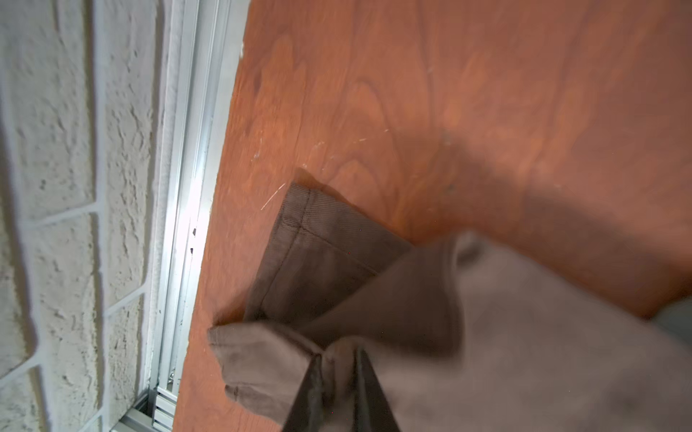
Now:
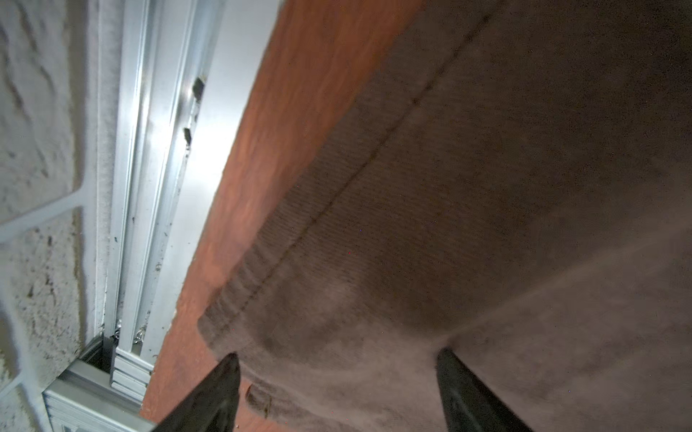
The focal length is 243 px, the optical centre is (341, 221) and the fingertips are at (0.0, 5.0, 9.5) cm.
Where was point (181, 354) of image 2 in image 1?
[193, 373]
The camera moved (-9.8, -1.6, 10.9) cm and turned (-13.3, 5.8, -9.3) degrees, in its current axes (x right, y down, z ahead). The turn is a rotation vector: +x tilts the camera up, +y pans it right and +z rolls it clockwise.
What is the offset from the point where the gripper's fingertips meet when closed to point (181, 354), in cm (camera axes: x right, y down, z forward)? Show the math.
Match in image 1: (193, 373)
Lens distortion: small, but non-square pixels can throw off triangulation
Depth ≈ 14.9 cm
Right of the camera ≈ -9.9 cm
Down from the camera ≈ 7.6 cm
From the fingertips = (right, down, depth) − fingertips = (-9.9, 7.6, 14.9) − (0.0, 5.0, 9.5) = (-9.9, 2.6, 5.4) cm
Between the fingers? no
